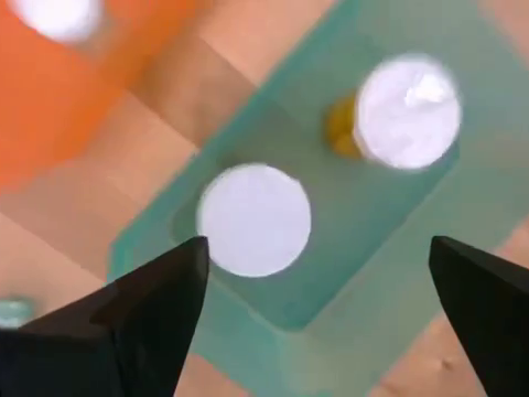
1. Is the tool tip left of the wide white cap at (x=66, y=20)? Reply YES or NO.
NO
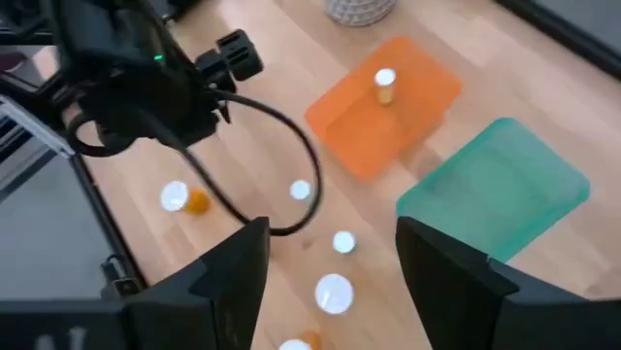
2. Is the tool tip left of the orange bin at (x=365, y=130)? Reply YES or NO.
YES
